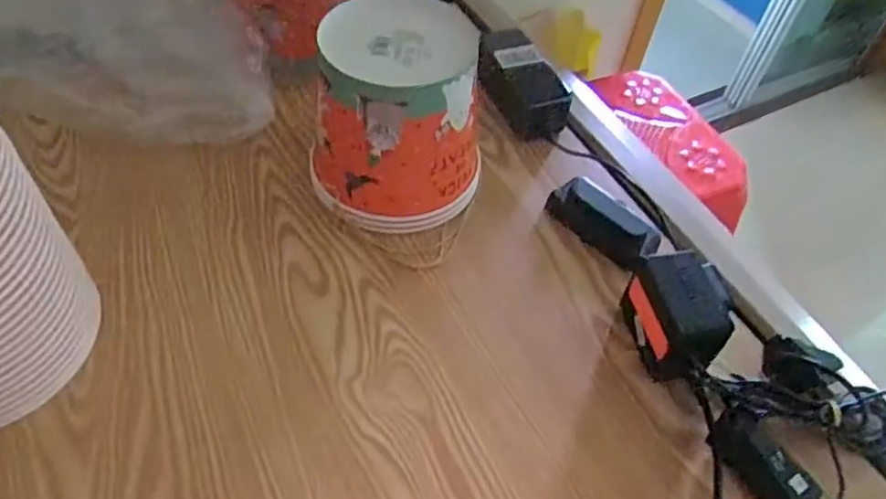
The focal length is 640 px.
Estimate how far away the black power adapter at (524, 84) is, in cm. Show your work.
Edge pixels: (482, 34), (558, 133)
True size ≈ 13.7 cm
Apparent size = √((558 - 482)² + (133 - 34)²) = 125 px
Depth = focal length × true size / apparent size = 640 × 13.7 / 125 = 70.1 cm
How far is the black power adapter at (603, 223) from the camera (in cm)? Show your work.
Edge pixels: (556, 188), (652, 255)
True size ≈ 11.0 cm
Apparent size = √((652 - 556)² + (255 - 188)²) = 117 px
Depth = focal length × true size / apparent size = 640 × 11.0 / 117 = 60.2 cm
